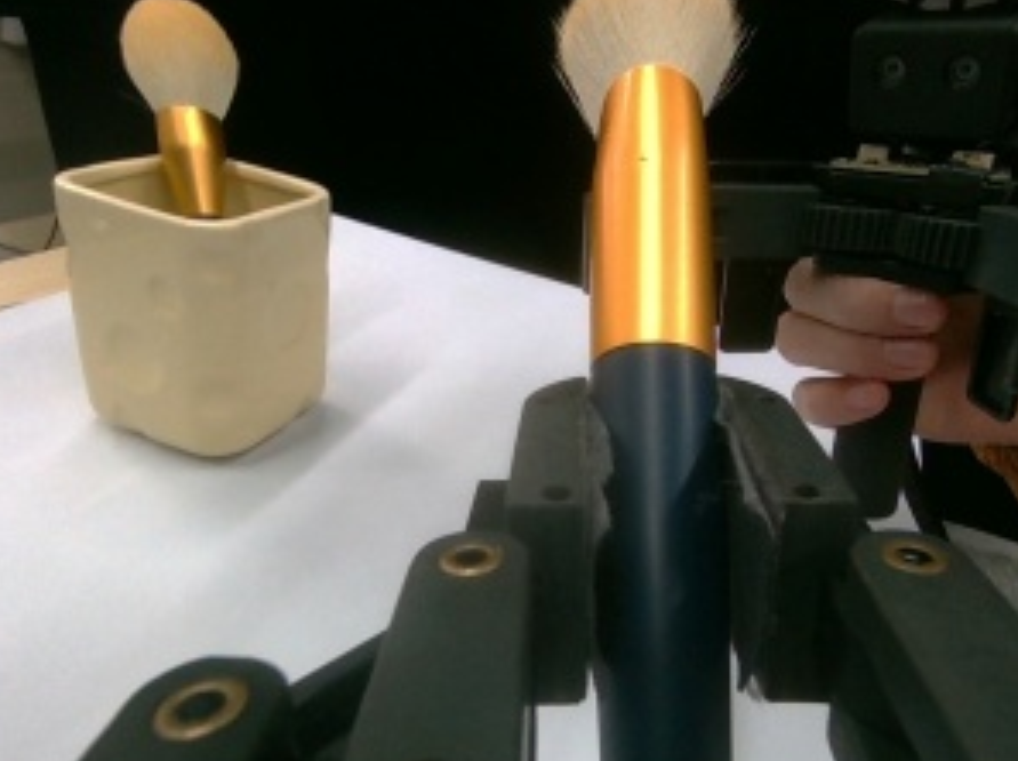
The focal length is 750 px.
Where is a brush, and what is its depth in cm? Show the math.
Position in the image: (176, 53)
Edge pixels: (154, 115), (235, 87)
Apparent size = √((235 - 154)² + (115 - 87)²) = 86 px
Real size ≈ 3.6 cm
Depth = focal length × real size / apparent size = 750 × 3.6 / 86 = 31.4 cm
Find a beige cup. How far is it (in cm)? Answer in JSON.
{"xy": [197, 293], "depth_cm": 27.7}
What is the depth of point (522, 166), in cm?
87.3
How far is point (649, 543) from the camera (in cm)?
8.0
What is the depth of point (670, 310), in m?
0.086
